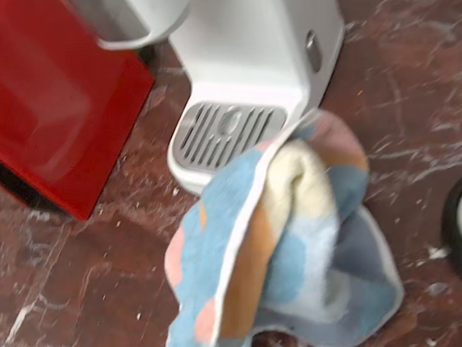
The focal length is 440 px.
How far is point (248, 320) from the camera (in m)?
0.25
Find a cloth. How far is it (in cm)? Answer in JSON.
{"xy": [276, 258], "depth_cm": 25.2}
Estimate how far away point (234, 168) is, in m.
0.26
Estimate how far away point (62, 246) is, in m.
0.45
